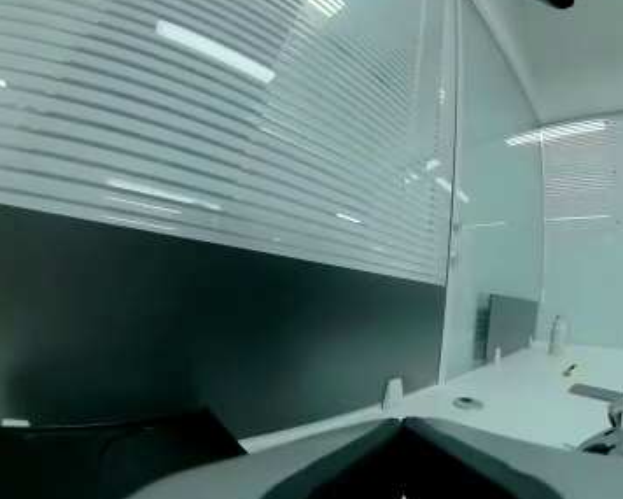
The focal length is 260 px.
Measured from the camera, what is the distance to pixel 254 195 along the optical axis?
0.380 metres

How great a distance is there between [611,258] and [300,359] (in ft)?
5.852

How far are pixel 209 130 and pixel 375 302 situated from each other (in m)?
0.348

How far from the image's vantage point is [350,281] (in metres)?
0.396

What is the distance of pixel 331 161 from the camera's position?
449mm

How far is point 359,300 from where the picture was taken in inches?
15.88

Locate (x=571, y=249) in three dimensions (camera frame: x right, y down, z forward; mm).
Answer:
(1553, -46, 1097)

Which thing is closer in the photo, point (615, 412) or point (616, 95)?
point (615, 412)

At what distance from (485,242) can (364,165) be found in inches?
21.48

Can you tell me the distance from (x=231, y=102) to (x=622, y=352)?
5.931ft

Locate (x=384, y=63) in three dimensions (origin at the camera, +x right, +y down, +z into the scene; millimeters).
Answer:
(135, -425, 529)

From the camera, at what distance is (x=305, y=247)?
1.365 feet

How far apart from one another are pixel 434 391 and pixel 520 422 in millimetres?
210

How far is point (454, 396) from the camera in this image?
0.459 metres

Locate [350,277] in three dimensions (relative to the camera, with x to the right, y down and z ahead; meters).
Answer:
(0.058, 0.042, 0.396)

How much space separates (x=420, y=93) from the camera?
596 mm

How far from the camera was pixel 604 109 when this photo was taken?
3.079 ft

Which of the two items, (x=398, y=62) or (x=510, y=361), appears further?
(x=510, y=361)

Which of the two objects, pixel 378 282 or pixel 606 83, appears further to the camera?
pixel 606 83

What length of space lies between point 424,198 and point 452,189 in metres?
0.140

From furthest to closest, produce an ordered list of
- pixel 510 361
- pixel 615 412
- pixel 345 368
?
pixel 510 361
pixel 345 368
pixel 615 412

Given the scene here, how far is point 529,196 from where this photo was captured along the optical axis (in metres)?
1.082

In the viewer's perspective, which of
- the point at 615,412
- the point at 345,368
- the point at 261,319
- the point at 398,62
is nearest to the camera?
the point at 615,412
